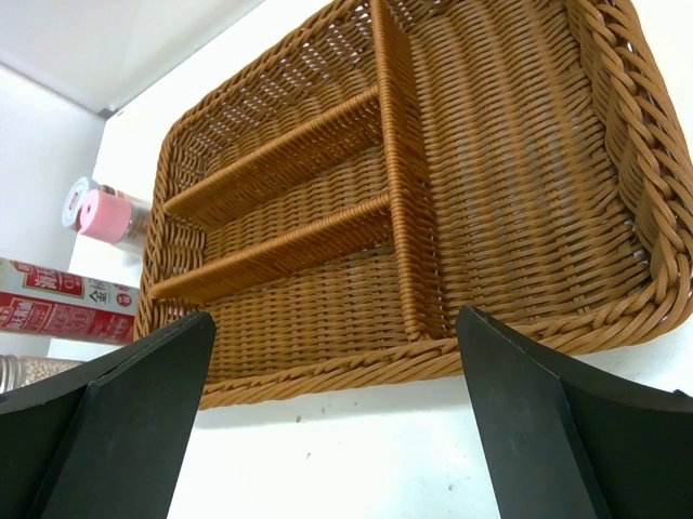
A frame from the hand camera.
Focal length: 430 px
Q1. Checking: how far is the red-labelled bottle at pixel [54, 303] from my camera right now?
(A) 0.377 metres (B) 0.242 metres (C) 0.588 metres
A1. A

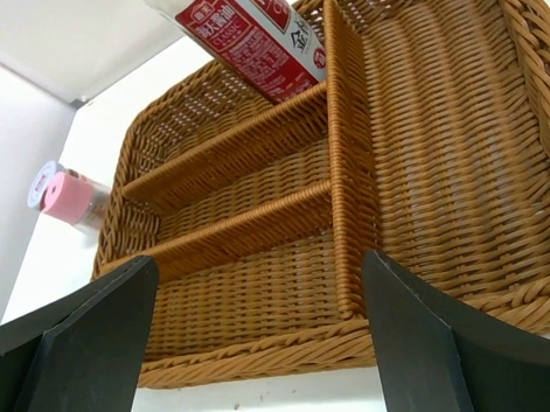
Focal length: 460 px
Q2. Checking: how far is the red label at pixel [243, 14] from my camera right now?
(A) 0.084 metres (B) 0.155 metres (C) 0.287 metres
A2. C

